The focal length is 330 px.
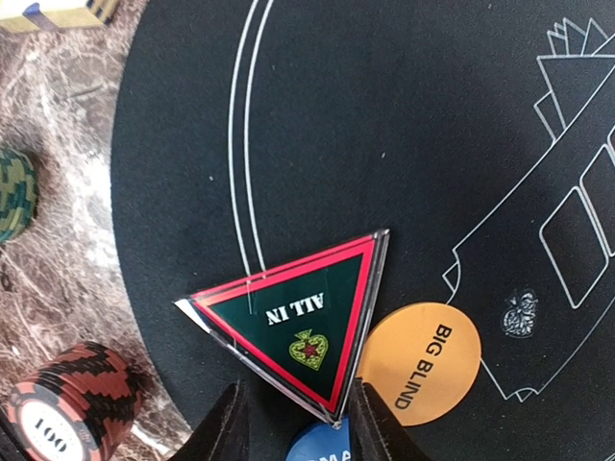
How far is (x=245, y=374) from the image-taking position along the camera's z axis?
0.349ft

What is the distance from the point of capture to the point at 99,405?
80 mm

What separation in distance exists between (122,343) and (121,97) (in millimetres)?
92

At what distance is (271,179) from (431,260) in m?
0.061

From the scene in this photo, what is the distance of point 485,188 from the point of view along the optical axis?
106 millimetres

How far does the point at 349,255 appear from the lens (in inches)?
4.04

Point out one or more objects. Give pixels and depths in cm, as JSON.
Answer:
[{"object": "blue disc", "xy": [322, 447], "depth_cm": 10.3}, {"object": "orange BIG BLIND button", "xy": [420, 362], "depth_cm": 10.4}]

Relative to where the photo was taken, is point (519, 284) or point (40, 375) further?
point (519, 284)

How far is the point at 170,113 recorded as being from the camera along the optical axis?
0.339 ft

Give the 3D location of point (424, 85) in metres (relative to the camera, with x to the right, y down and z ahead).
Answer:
(0.045, -0.052, 0.104)

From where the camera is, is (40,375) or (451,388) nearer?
(40,375)

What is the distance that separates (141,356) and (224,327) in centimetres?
3.9

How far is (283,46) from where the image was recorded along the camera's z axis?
10.3 centimetres

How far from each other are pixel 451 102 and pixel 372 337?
0.088 m

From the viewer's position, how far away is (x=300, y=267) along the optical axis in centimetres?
10.2

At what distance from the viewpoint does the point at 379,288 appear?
106 millimetres

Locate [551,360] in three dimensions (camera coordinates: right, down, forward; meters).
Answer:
(0.112, 0.058, 0.109)
